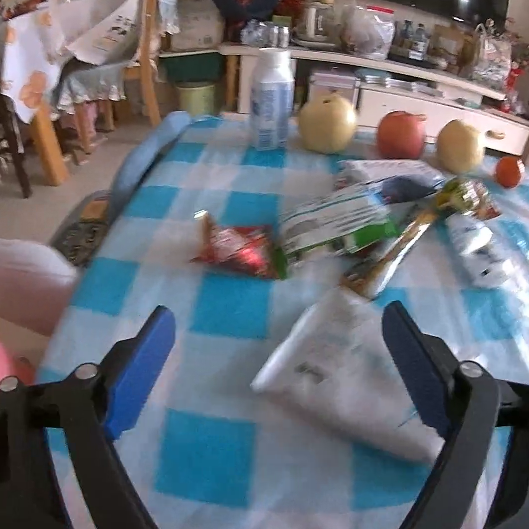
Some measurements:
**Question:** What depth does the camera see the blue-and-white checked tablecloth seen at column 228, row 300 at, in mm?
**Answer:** About 220 millimeters from the camera.

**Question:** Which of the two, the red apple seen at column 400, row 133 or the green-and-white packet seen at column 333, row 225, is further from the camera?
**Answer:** The red apple sits farther back.

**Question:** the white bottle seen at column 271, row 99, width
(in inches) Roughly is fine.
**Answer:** I'd put it at 2 inches.

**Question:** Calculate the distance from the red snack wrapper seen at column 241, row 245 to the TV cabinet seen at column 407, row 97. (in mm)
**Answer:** My estimate is 1369 millimeters.

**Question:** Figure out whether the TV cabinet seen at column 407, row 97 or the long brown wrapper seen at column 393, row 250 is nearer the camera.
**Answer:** Pretty sure it's the long brown wrapper.

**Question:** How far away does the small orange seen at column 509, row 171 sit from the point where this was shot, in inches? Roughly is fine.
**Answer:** It's 15 inches away.

